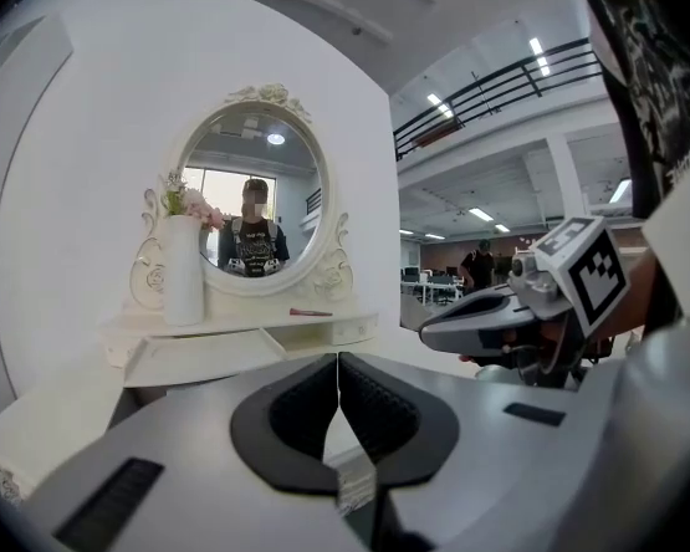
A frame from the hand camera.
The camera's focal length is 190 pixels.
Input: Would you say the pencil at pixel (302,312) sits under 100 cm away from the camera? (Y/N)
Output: Y.
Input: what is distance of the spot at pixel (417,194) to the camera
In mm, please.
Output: 3547 mm.
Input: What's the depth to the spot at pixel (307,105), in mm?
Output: 523 mm.
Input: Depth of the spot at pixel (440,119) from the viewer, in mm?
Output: 2440 mm.
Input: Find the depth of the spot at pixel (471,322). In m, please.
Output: 0.145 m.
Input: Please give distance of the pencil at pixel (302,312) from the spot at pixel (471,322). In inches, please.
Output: 16.7 in.
